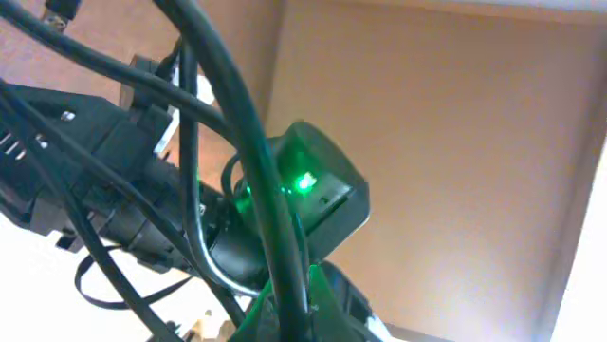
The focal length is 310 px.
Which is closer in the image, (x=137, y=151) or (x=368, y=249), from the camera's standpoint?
(x=137, y=151)

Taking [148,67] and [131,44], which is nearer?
[148,67]

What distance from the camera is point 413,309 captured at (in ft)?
2.534

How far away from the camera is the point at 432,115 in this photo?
2.387 ft

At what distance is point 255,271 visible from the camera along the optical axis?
204 mm

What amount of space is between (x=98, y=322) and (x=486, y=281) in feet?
2.585

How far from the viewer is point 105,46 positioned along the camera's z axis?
0.973 feet

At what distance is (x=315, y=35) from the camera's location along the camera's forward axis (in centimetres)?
76.3

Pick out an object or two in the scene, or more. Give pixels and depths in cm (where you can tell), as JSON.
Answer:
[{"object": "thick cable", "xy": [256, 162]}, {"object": "green light", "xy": [305, 180], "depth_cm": 17.2}]

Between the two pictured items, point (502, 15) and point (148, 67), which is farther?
point (502, 15)

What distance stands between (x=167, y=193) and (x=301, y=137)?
0.271 feet

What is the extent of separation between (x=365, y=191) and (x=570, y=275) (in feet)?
2.623

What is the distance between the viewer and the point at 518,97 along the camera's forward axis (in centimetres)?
70.0

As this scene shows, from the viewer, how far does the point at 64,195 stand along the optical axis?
142 mm

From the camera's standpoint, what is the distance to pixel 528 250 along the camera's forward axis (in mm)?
721

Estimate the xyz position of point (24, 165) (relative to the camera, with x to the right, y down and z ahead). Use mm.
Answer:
(-135, -3, 147)

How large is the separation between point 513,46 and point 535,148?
9.44 inches

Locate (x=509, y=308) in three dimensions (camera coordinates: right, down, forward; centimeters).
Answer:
(49.6, 33.0, 73.7)
